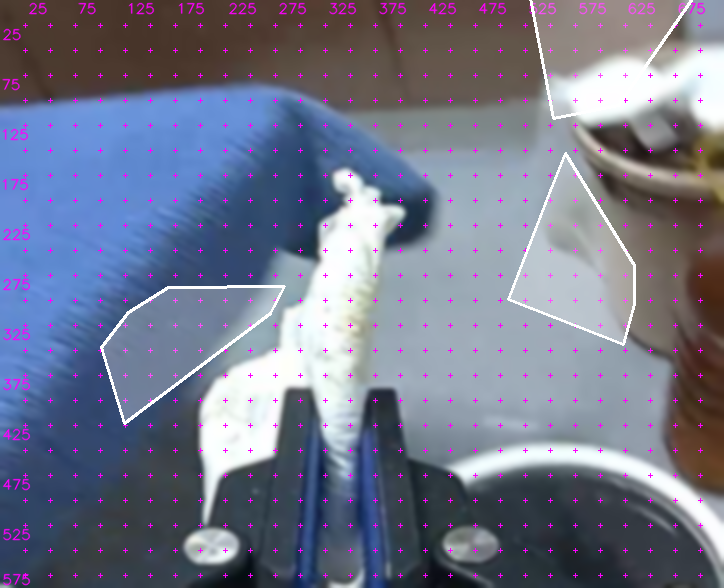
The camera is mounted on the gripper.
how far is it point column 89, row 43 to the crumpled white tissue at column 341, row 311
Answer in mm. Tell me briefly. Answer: Best guess: 1083 millimetres.
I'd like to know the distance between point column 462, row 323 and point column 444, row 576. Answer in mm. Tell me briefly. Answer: About 812 millimetres.
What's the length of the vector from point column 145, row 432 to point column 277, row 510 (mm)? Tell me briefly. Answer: About 257 millimetres.
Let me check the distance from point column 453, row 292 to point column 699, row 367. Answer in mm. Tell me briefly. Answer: About 429 millimetres, straight-line.
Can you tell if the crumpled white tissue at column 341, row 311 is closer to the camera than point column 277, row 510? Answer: no
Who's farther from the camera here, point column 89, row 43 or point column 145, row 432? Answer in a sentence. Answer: Point column 89, row 43 is further.
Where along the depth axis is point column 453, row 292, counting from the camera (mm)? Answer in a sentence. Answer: I'd say 929 millimetres.
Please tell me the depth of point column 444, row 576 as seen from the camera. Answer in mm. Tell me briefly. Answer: Roughly 79 millimetres from the viewpoint.
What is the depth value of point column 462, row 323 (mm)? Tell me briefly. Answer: About 883 millimetres.
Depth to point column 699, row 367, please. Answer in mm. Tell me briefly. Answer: 538 millimetres.
